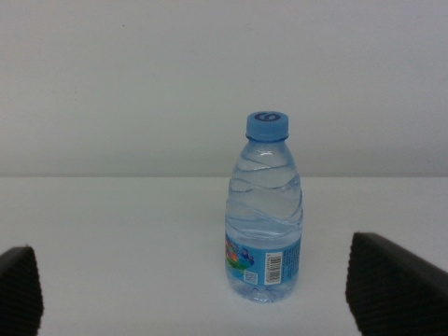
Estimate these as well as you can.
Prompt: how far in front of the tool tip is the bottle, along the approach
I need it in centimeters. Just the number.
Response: 20.3

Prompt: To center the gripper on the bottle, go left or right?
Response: right

